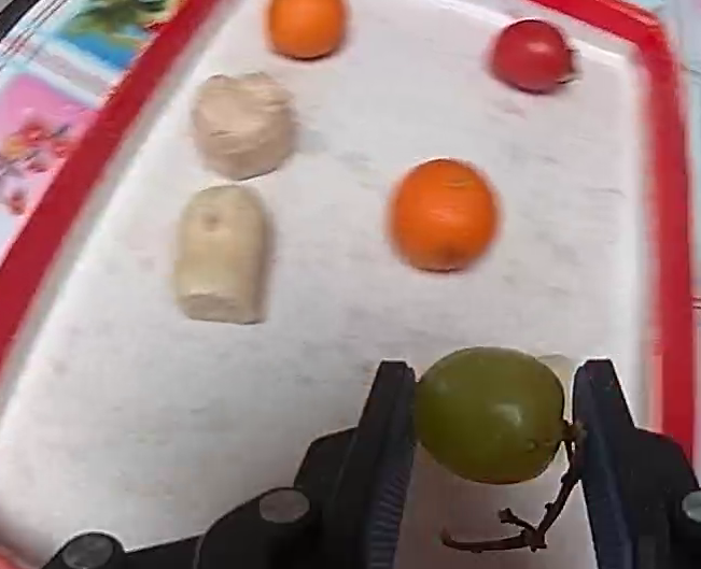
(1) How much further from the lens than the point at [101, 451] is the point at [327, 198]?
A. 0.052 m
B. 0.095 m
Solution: A
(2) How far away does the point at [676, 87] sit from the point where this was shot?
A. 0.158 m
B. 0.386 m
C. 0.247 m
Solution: C
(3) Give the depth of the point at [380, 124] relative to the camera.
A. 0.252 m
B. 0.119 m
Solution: A
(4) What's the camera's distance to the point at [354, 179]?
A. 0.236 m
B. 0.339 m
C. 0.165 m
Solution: A
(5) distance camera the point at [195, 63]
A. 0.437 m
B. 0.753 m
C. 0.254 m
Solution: C
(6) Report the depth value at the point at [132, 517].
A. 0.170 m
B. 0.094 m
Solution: A
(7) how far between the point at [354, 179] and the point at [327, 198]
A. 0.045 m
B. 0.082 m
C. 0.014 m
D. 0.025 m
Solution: C
